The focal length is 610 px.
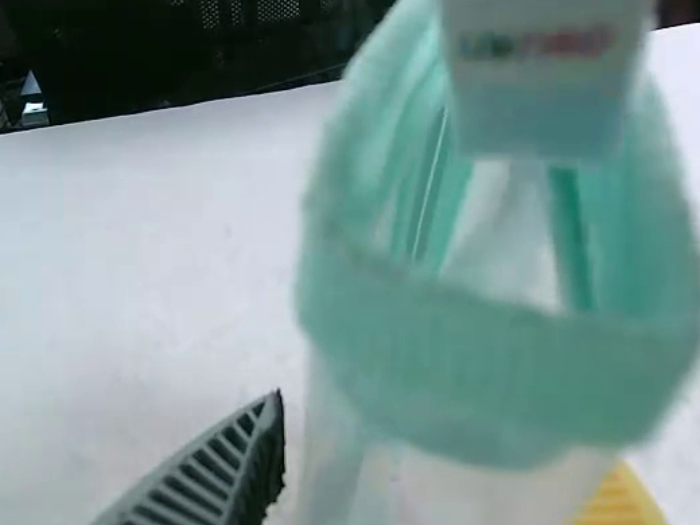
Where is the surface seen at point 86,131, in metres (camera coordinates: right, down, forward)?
(-0.199, -0.099, 0.457)

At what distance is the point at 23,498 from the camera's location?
24.9 centimetres

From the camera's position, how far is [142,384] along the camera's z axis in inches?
11.56

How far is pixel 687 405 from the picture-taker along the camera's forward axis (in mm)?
291

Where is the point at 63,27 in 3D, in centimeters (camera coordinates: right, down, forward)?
(-27.5, -22.6, 58.4)

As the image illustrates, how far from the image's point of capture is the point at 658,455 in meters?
0.273

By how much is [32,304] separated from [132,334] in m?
0.063

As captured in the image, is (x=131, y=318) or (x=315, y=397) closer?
(x=315, y=397)

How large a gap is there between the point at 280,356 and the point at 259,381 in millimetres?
19

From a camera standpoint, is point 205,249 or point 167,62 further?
point 167,62

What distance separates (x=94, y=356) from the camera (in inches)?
12.04

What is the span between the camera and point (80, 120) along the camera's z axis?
2.220 feet

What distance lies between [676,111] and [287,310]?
36.0 cm

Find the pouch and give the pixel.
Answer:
[497, 369]

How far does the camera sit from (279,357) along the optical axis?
1.013 feet

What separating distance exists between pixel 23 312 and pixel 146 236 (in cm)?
8.4

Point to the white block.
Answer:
[552, 45]

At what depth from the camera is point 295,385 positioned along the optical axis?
0.295m

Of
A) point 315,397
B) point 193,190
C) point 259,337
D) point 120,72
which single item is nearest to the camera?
point 315,397
